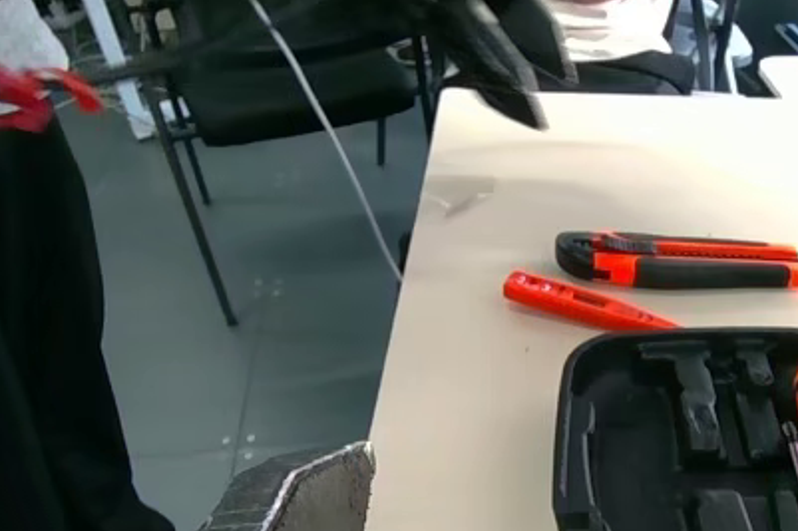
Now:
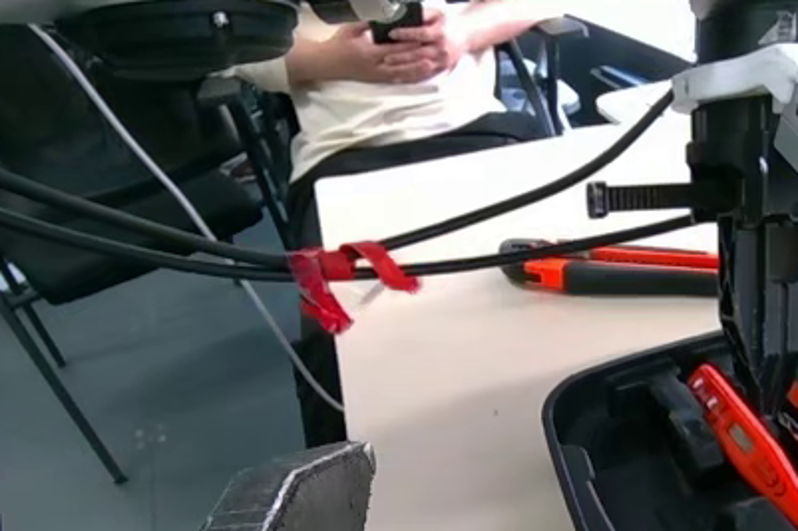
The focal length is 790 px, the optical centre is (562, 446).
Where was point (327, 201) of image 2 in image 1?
[444, 113]
